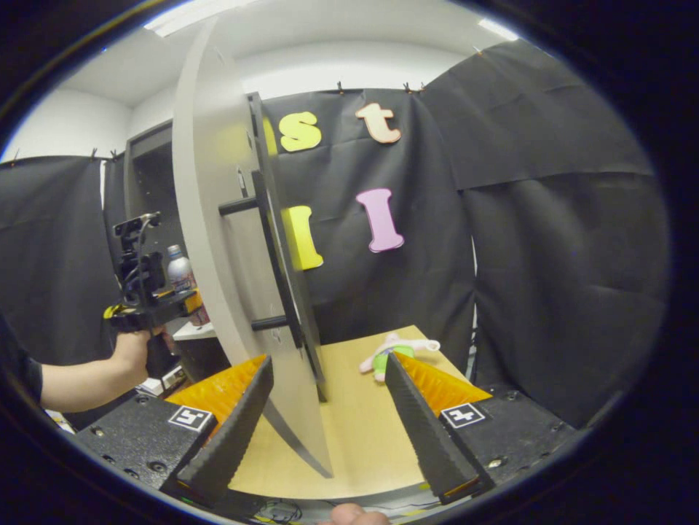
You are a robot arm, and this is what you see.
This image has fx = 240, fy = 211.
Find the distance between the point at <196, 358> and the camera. 45.9 cm
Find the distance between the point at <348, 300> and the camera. 91.0 cm
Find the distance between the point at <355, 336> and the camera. 93.5 cm
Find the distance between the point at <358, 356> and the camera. 70.7 cm
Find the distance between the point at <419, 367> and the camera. 11.9 cm
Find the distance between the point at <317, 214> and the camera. 87.9 cm
